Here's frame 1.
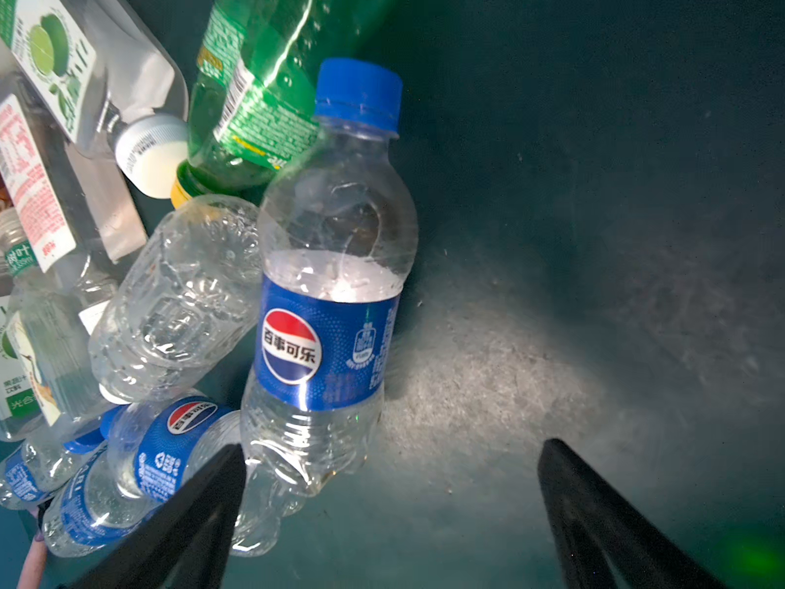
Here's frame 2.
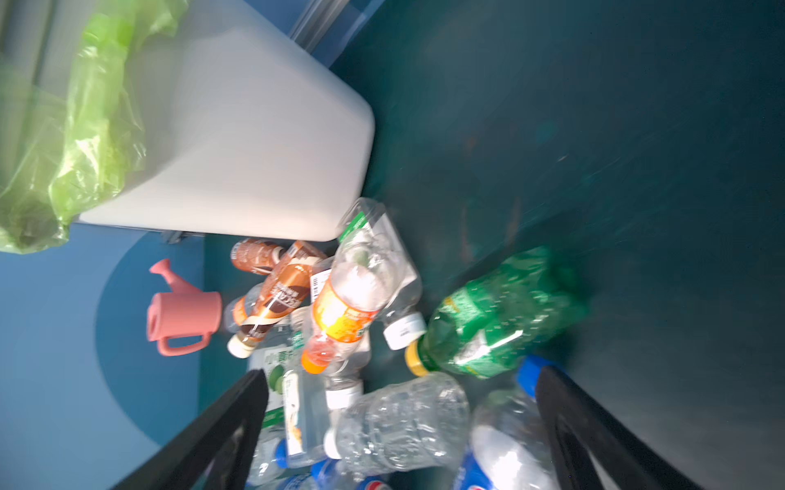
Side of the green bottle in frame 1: left.
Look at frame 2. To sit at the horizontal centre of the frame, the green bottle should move left.
